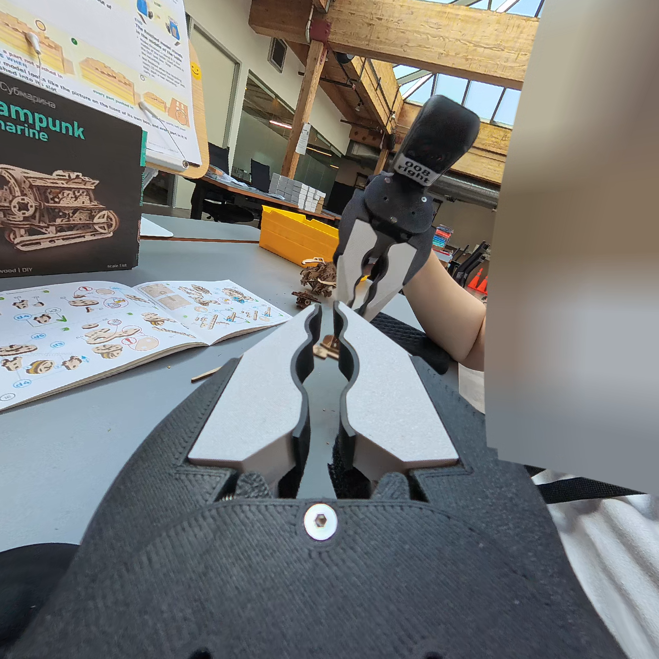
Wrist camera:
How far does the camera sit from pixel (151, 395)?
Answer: 21.1 centimetres.
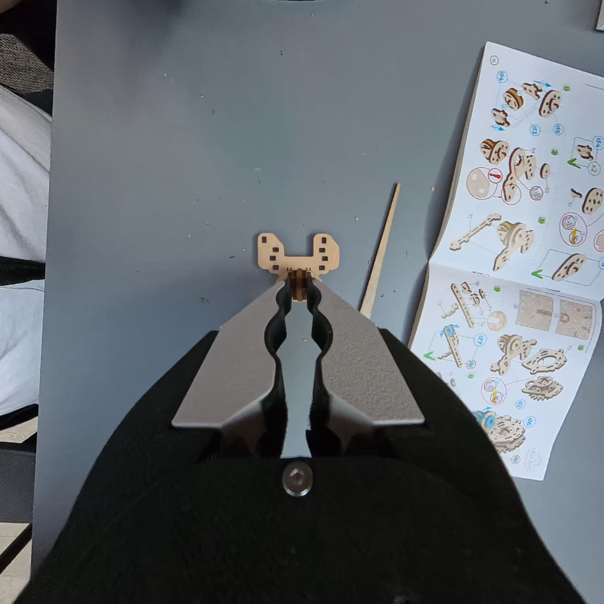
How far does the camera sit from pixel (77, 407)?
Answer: 18.4 centimetres.
